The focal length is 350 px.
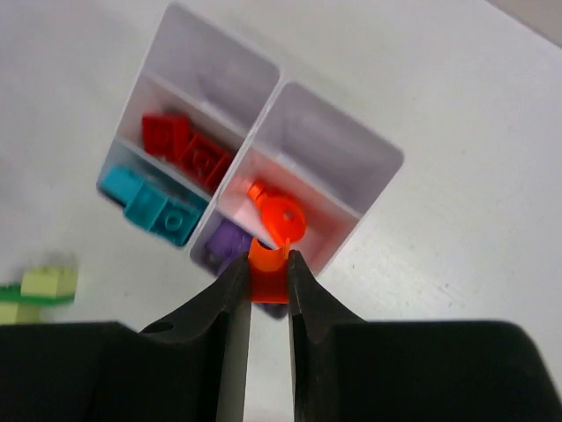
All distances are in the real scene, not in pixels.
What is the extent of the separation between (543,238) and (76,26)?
1.759ft

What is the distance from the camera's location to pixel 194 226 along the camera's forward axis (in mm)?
285

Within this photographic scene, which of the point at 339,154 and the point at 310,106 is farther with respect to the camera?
the point at 339,154

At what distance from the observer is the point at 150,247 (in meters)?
0.346

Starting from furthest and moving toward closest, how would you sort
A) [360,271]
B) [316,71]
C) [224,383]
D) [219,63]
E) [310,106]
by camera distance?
1. [316,71]
2. [360,271]
3. [219,63]
4. [310,106]
5. [224,383]

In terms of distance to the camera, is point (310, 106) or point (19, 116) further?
point (19, 116)

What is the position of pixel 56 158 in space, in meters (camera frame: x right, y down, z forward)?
(-0.231, -0.054, 0.357)

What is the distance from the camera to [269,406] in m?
0.329

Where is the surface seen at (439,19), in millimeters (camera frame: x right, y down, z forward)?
(172, -206, 373)

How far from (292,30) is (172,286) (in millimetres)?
294

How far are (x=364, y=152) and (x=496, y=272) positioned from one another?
20.7cm

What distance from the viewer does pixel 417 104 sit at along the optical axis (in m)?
0.363

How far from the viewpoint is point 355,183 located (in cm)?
31.8

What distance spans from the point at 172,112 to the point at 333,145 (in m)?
0.136

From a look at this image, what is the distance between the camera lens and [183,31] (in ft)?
0.829

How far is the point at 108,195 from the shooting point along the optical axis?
28.3cm

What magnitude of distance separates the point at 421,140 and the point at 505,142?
0.088m

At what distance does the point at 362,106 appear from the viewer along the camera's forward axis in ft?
1.189

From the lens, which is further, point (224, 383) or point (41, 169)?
point (41, 169)

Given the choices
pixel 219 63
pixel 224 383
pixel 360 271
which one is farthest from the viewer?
pixel 360 271

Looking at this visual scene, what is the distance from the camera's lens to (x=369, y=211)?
0.758ft

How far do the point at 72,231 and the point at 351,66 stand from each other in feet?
1.092

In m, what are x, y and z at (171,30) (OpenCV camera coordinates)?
(-0.078, -0.129, 0.248)
